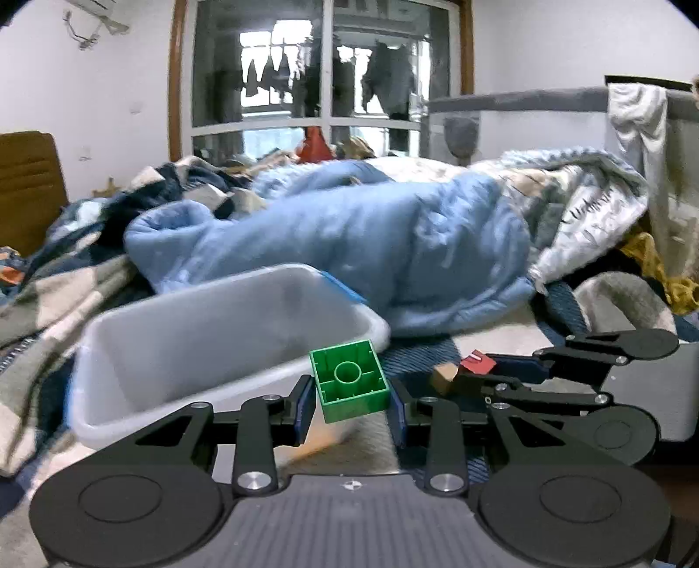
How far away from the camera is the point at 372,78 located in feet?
7.897

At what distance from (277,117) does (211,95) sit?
0.575 metres

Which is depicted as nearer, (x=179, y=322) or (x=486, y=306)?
(x=179, y=322)

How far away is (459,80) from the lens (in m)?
2.069

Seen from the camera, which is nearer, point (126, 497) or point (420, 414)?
point (126, 497)

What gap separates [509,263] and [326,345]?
0.332m

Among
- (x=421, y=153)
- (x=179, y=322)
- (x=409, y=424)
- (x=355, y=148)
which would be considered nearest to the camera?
(x=409, y=424)

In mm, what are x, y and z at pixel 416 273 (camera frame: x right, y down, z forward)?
(95, -53, 455)

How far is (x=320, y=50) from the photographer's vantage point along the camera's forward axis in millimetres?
1901

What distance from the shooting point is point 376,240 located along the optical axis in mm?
400

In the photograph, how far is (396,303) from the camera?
47.4 cm

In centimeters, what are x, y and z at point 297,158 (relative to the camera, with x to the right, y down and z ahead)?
(-25.1, -72.9, 143.4)

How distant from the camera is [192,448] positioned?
6.8 cm

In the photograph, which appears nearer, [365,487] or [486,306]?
[365,487]

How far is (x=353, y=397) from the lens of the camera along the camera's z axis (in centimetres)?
13.2

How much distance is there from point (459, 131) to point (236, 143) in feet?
5.950

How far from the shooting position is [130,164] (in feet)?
5.651

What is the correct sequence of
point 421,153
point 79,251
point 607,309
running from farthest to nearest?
1. point 421,153
2. point 79,251
3. point 607,309

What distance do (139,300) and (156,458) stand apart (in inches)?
21.75

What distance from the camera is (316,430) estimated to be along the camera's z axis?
0.290 metres

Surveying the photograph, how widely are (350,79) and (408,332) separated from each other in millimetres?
2772

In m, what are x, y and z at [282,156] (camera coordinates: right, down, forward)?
(-0.346, -0.790, 1.514)

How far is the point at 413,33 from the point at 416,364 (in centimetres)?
305.2
